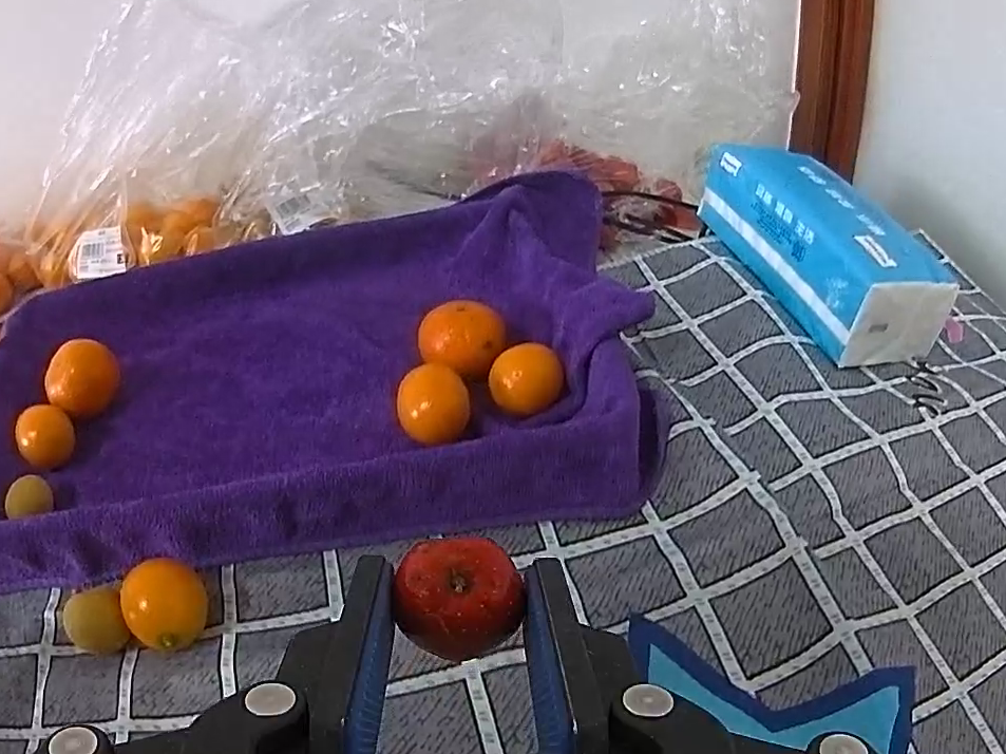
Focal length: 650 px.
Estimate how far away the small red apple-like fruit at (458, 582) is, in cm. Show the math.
Physical size ≈ 2.3 cm
Opposite edges: (458, 536), (458, 662)
Size in pixels = 662 - 536 = 126 px
Depth = focal length · physical size / size in pixels = 650 · 2.3 / 126 = 11.9 cm
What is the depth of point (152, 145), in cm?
40.9
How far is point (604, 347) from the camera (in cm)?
27.2
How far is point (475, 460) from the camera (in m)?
0.235
